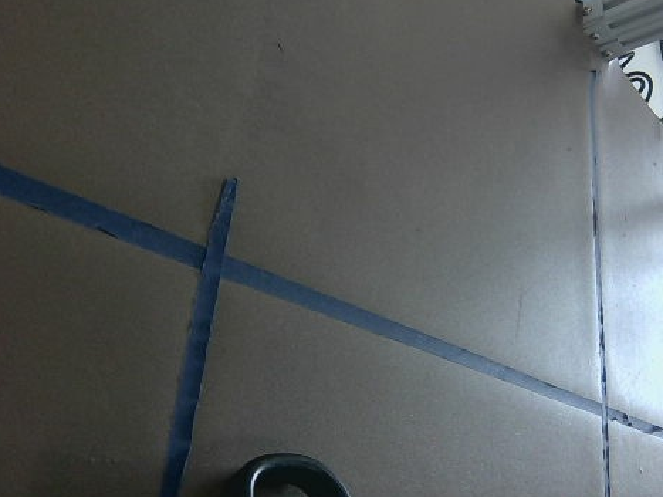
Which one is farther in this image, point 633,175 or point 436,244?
point 633,175

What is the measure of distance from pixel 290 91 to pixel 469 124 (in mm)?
170

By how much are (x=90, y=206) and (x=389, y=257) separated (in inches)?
6.68

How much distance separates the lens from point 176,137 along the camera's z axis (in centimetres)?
27.7

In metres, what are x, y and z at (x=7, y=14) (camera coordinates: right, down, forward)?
(-0.111, -0.080, 0.237)

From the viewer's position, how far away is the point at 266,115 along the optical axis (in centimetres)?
31.6

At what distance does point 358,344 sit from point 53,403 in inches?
6.02

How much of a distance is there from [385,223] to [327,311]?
7.1 cm

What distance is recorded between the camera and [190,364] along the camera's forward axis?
262 mm

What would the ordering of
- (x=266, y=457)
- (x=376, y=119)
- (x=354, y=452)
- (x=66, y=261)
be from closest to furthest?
(x=66, y=261), (x=266, y=457), (x=354, y=452), (x=376, y=119)

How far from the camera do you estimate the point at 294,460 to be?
279 millimetres

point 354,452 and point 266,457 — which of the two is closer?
point 266,457

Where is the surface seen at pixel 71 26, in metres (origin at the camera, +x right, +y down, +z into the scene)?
(-0.096, -0.082, 0.253)

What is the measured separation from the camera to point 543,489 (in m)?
0.440

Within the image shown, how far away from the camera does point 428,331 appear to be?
14.88 inches

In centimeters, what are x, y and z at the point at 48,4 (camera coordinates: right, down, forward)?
(-10.2, -8.8, 24.9)

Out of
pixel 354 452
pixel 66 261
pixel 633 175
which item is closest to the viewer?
pixel 66 261

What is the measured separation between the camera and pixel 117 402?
0.237m

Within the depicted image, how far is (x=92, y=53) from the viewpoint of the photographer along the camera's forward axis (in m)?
0.257

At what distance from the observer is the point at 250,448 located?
0.901ft

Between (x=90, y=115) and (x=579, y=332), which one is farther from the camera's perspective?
(x=579, y=332)

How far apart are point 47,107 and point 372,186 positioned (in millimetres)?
175

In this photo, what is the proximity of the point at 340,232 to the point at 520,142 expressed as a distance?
0.234 metres
